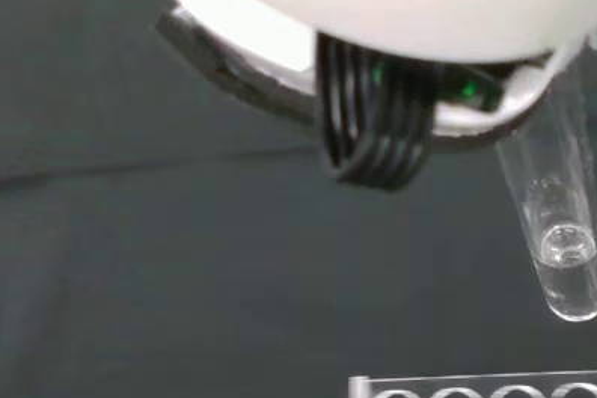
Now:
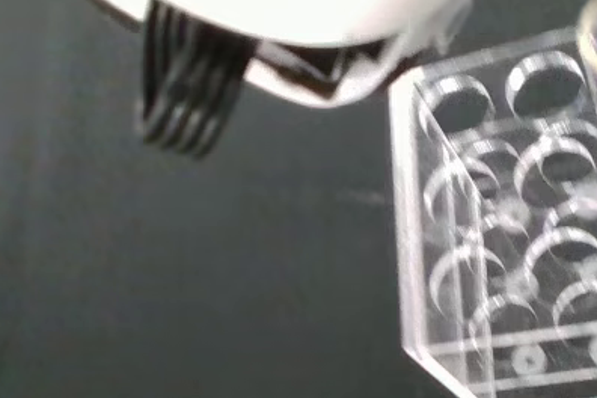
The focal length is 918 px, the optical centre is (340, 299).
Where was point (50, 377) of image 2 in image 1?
out of view
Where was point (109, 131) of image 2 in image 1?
[55, 381]
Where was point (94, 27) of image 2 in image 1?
[54, 293]
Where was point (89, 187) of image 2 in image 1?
out of view
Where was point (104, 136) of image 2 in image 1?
[50, 384]
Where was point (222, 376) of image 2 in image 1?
out of view
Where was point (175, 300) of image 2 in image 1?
out of view
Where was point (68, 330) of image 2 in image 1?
out of view
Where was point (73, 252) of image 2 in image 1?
out of view
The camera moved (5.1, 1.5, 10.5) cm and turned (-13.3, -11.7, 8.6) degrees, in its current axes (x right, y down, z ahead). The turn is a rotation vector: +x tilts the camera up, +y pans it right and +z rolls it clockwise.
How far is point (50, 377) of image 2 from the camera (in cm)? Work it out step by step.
Same point in image 1: out of view, so can't triangulate
Estimated depth ≈ 37.2 cm
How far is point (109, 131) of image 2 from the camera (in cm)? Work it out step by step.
Same point in image 1: (55, 381)
Lens distortion: small
Corrected for the turn = (55, 381) rotated by (13.3, 11.7, -8.6) degrees = (250, 194)
Parallax in x = 250 − 109 = 141 px
Pixels from centre = 250 − 340 = -90 px
Depth = (focal length × move right − pixels from centre × move ahead) / parallax = (918 × 5.1 − (-90) × 10.5) / 141 = (4681.8 − (-945)) / 141 = 5626.8 / 141 = 39.9 cm
